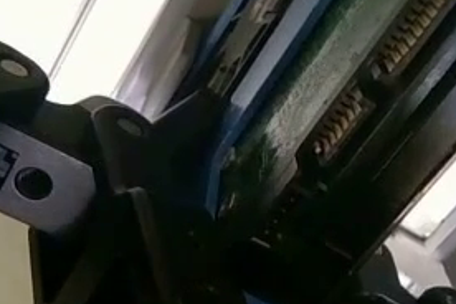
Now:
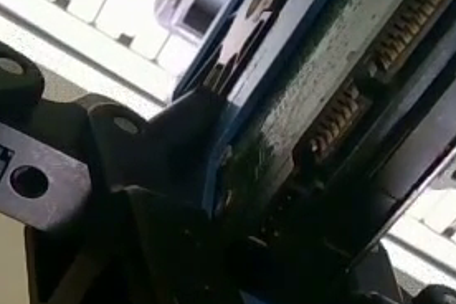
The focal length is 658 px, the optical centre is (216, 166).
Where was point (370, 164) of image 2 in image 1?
moved
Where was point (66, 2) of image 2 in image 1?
out of view
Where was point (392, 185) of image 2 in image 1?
moved
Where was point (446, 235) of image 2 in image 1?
out of view
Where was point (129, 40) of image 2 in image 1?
hidden
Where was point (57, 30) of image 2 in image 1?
out of view
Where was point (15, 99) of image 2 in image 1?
on the gripper
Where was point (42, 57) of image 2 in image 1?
out of view
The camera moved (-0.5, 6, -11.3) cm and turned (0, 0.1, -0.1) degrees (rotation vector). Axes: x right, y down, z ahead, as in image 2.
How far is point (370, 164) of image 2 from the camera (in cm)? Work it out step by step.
Match in image 1: it moved, so can't triangulate
Depth by eye ≈ 10.8 cm
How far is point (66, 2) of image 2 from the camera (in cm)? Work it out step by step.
Match in image 1: out of view, so can't triangulate
Depth by eye ≈ 37.4 cm
